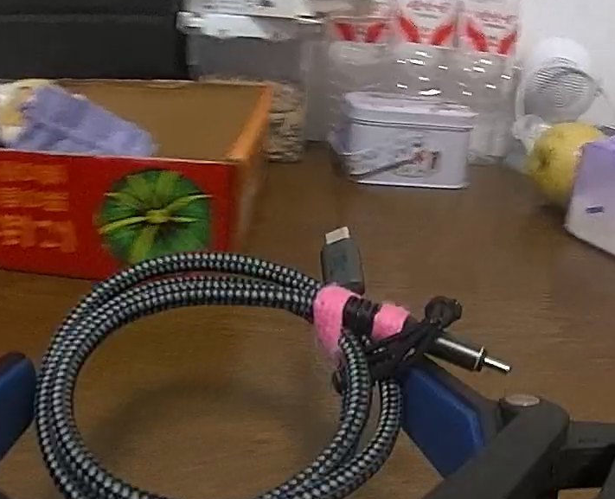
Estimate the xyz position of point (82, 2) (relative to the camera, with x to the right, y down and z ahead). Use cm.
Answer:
(-18.6, -20.9, 49.2)

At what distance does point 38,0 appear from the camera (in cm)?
49.4

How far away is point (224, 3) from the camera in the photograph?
0.501 meters

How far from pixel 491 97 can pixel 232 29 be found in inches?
9.87

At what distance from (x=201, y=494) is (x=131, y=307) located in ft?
0.273

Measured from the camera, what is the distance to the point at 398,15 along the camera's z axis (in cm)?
54.8

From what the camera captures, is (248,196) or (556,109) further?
(556,109)

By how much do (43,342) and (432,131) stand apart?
348 mm

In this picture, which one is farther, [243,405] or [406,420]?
[243,405]

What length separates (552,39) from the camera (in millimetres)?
564

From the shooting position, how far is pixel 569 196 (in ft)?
1.520

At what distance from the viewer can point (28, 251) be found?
32.0cm

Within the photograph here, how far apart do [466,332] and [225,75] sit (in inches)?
12.87

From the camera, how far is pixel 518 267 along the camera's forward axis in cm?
38.7

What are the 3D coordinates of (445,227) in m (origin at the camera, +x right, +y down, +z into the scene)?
(0.096, -0.015, 0.440)

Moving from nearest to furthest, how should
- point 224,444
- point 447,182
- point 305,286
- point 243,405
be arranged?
point 305,286, point 224,444, point 243,405, point 447,182

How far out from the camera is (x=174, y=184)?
0.988 feet

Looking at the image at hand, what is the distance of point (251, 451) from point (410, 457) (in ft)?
0.185

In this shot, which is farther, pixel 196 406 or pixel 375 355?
pixel 196 406

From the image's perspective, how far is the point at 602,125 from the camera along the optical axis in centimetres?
57.1

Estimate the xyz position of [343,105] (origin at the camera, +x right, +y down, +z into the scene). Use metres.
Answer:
(0.031, -0.119, 0.526)

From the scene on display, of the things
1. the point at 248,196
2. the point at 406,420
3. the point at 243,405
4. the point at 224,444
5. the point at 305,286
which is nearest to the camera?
the point at 406,420

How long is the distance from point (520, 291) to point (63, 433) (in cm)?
29.4
